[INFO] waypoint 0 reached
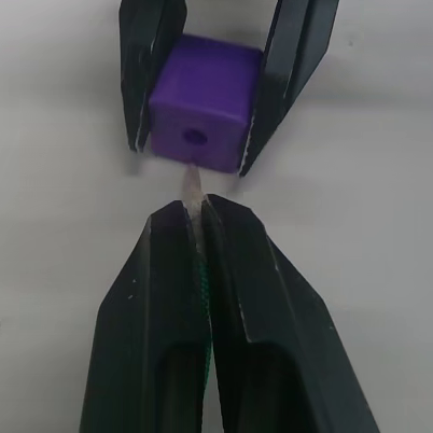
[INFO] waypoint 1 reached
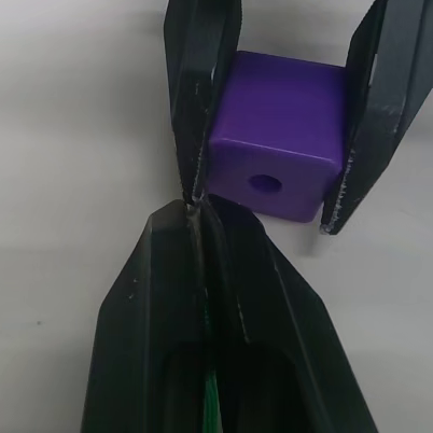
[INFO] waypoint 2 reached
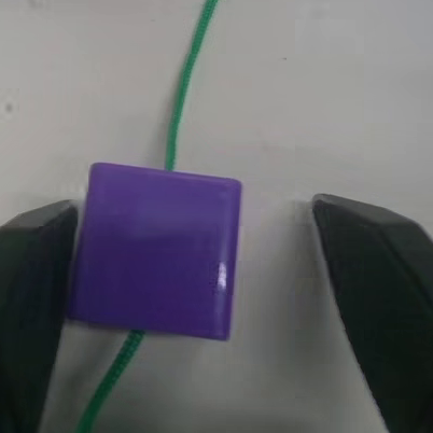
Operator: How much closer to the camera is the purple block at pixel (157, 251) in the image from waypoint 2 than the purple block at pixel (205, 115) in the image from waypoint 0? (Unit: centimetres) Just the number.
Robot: 4.5
